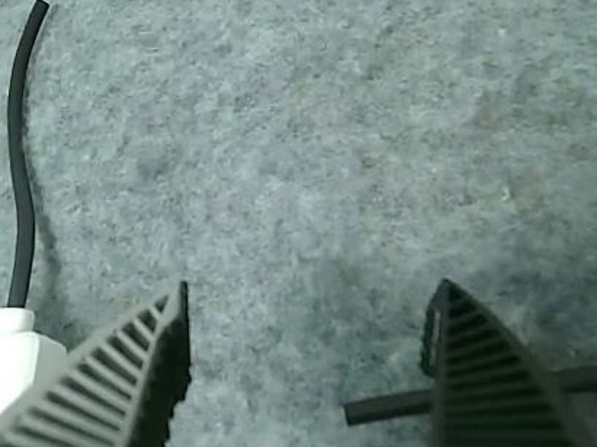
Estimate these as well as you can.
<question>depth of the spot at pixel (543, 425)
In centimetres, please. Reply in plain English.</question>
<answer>The camera sees the spot at pixel (543, 425) at a depth of 8.9 centimetres.</answer>
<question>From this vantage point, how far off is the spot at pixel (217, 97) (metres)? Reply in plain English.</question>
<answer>The spot at pixel (217, 97) appears at a camera distance of 0.211 metres.</answer>
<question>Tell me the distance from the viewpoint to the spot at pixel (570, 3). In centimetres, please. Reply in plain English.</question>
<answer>The spot at pixel (570, 3) lies at roughly 18.9 centimetres from the camera.</answer>
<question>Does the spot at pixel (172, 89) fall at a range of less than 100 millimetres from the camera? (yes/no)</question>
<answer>no</answer>
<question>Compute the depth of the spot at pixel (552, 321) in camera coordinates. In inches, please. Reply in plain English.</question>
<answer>Looking through the camera, the spot at pixel (552, 321) is about 6.3 inches away.</answer>
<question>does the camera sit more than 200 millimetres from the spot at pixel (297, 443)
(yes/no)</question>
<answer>no</answer>
